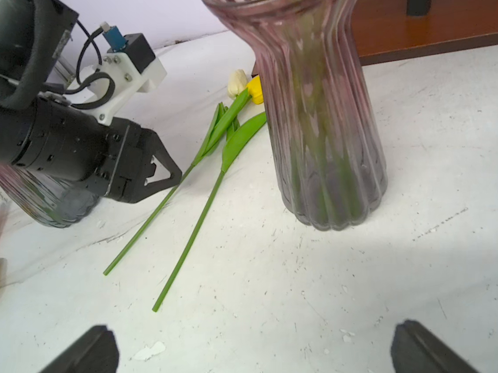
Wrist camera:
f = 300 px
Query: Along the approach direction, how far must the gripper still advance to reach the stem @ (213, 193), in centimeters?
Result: About 25.1 centimeters.
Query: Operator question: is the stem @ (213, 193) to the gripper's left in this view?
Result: Yes.
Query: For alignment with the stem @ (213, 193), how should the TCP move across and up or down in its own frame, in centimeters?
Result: 4.9 centimeters to the left, then 9.8 centimeters down.
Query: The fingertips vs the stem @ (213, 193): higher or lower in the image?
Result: Lower.
